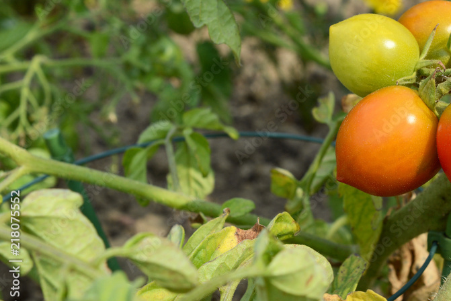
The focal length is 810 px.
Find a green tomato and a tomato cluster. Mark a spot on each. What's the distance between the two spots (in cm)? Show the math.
Green tomato: at (372, 52), depth ≈ 38.8 cm
Tomato cluster: at (426, 141), depth ≈ 37.4 cm
Difference across the image ≈ 4.9 cm
Depth difference = 38.8 - 37.4 = 1.4 cm
Distance = √(difference across the image² + depth difference²) = √(4.9² + 1.4²) = 5.1 cm
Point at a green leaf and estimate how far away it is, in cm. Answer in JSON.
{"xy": [206, 2], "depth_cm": 42.9}
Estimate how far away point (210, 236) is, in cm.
39.3
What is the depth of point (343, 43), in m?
0.396
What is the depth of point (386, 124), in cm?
36.8
